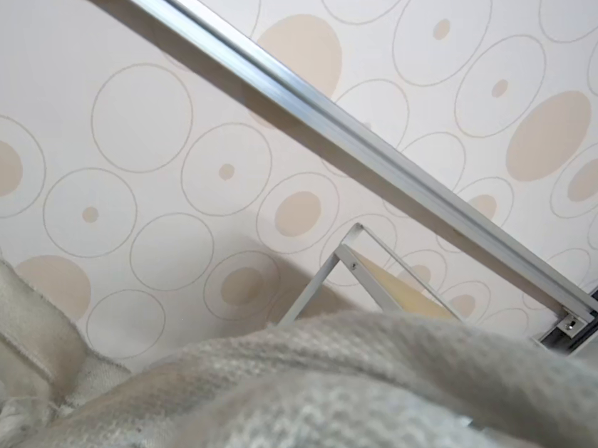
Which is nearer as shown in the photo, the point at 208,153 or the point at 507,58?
the point at 208,153

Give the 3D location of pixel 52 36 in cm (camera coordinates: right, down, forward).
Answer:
(-21.9, -16.1, 40.1)

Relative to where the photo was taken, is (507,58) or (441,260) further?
(441,260)

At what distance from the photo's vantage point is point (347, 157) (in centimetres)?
60.8

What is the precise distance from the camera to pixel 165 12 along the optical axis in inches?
16.01

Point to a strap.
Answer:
[322,424]

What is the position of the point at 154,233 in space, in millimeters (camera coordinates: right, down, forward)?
(-167, 9, 538)

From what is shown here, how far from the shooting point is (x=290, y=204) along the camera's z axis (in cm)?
60.4

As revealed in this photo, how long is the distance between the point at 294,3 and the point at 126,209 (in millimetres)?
252

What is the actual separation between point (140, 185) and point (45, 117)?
0.121m

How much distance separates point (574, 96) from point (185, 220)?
1.560ft

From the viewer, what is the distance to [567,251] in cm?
84.9

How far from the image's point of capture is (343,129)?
1.783 ft

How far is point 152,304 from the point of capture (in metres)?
0.580

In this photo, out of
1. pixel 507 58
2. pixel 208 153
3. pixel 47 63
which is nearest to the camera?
pixel 47 63

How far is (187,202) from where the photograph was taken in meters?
0.540

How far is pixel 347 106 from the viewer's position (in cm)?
57.1

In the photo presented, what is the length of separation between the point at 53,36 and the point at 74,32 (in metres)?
0.020
